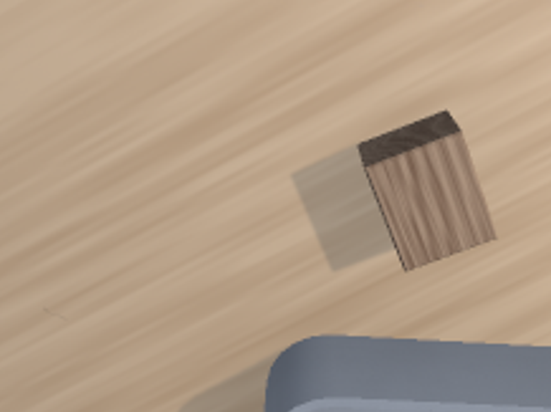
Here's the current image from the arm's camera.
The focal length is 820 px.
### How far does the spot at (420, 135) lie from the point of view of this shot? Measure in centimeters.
20.9 centimeters

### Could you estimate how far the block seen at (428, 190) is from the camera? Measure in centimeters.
20.6 centimeters

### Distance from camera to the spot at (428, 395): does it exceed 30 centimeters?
no

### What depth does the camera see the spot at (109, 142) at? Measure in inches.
8.8 inches

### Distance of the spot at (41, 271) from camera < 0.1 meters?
no

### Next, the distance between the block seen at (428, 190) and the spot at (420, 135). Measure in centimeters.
1.5 centimeters

